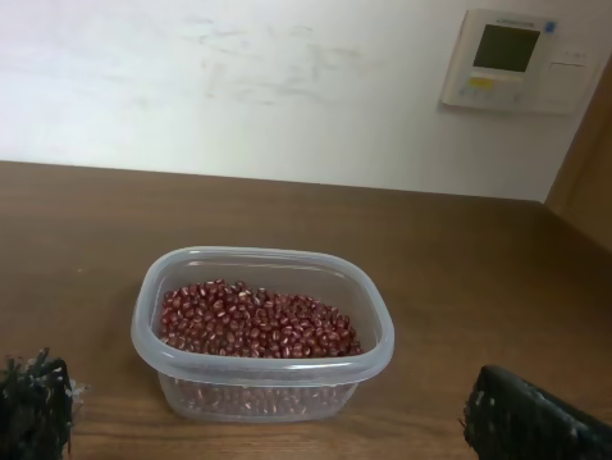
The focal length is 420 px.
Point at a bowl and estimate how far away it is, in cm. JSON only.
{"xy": [243, 390], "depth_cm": 24.2}
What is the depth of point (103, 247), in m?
0.43
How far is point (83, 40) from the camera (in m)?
0.51
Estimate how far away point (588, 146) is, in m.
0.61
